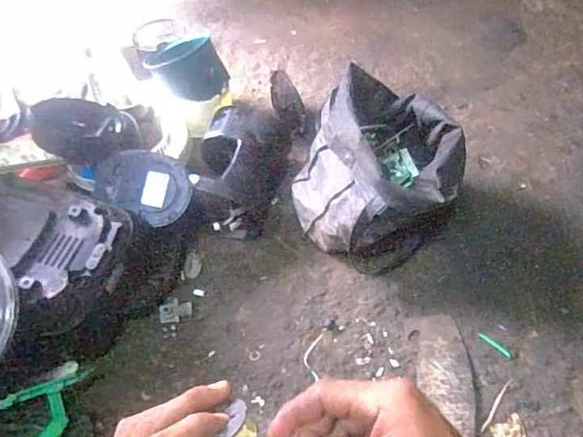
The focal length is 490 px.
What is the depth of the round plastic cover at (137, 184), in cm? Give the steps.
Opposite edges: (101, 163), (187, 208)
Actual size ≈ 19.2 cm
Size in pixels = sqrt((187 - 101)^2 + (208 - 163)^2) = 97 px
Depth = focal length * actual size / size in pixels = 490 * 19.2 / 97 = 97.0 cm
